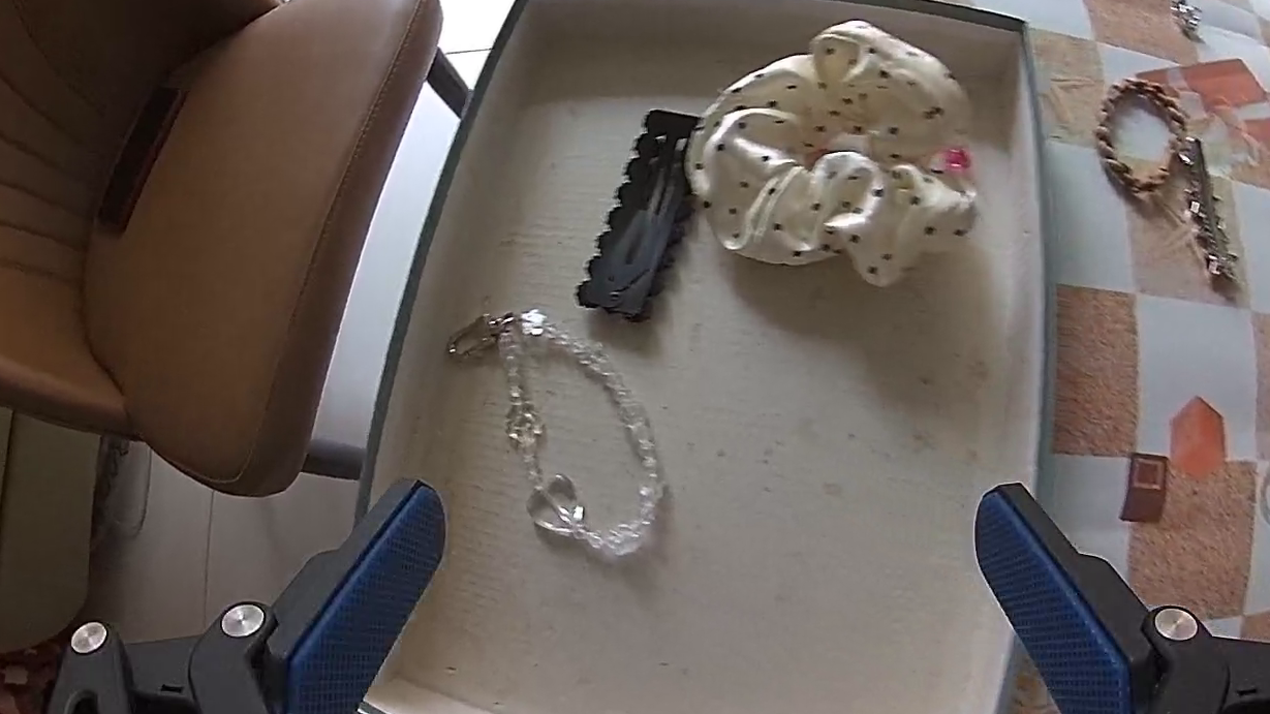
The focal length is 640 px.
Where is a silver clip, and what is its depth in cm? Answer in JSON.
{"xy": [1207, 217], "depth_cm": 20.9}
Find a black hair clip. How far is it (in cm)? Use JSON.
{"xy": [644, 227], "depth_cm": 22.7}
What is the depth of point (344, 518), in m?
0.796
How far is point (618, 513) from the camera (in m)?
0.203
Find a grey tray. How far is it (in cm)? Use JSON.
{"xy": [1031, 176], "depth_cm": 20.1}
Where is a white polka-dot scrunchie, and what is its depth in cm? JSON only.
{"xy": [830, 155], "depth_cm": 20.1}
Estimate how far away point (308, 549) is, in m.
0.787
